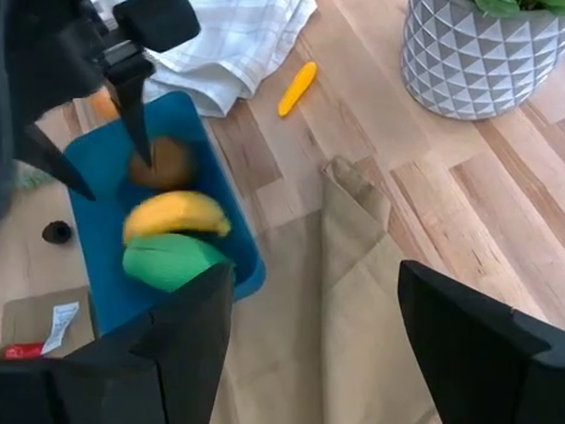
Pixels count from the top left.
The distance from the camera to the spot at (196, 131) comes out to 35 cm.
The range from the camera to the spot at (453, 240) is 33 cm.
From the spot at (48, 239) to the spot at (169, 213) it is 15 cm.
